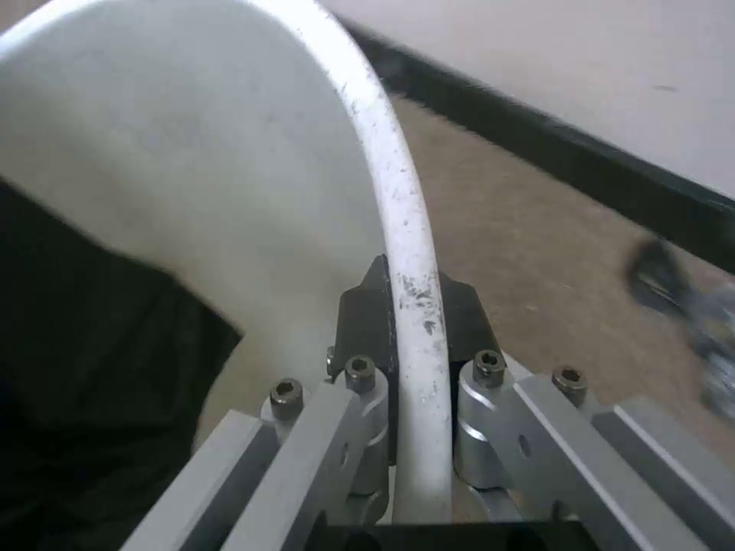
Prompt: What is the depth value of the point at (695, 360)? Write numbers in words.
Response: thirty-three centimetres

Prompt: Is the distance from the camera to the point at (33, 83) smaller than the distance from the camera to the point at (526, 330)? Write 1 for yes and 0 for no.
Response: 1

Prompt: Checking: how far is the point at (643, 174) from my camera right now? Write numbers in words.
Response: thirty-five centimetres

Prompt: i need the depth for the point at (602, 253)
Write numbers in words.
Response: thirty-eight centimetres

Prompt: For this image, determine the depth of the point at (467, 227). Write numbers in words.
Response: forty-two centimetres

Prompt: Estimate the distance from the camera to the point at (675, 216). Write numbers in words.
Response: thirty-five centimetres

